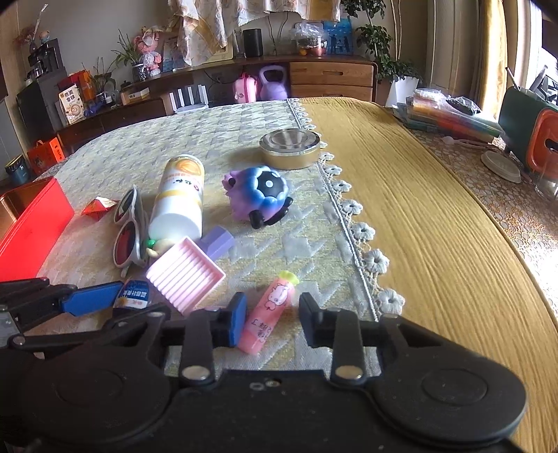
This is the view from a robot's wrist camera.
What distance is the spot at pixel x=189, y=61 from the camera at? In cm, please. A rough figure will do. 142 centimeters
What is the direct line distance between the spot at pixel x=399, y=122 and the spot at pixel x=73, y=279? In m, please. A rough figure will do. 0.54 meters
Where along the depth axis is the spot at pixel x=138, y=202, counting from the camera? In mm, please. 240 millimeters
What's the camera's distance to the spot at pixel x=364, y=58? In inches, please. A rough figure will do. 51 inches
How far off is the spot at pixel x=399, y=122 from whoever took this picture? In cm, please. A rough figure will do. 40 centimeters
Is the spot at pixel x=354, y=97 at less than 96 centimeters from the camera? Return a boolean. false
